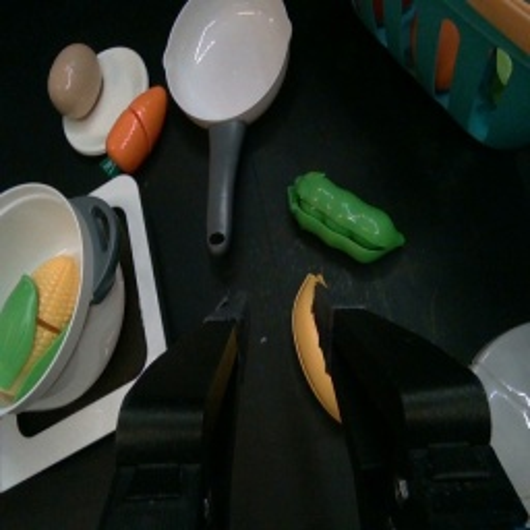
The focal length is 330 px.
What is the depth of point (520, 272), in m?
0.224
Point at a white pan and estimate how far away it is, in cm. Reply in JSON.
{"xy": [228, 52], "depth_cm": 31.8}
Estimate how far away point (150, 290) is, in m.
0.253
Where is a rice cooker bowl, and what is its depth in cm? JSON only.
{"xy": [69, 234], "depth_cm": 24.5}
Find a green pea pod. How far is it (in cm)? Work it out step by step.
Position in the image: (342, 214)
Edges: (289, 186), (390, 250)
Size in pixels = √((390 - 289)² + (250 - 186)²) = 120 px
Physical size ≈ 8.8 cm
Depth = focal length × physical size / size in pixels = 330 × 8.8 / 120 = 24.2 cm
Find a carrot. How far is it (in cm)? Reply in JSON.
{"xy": [135, 125], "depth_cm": 29.9}
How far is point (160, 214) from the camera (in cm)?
30.3
